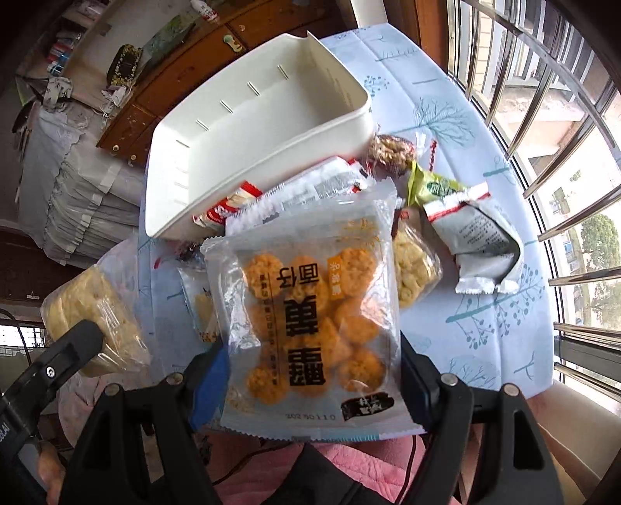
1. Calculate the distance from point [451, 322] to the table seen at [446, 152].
around 0.185 meters
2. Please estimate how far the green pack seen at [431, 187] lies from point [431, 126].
around 0.098 meters
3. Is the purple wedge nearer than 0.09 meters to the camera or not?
No purple wedge in view, so I can't say.
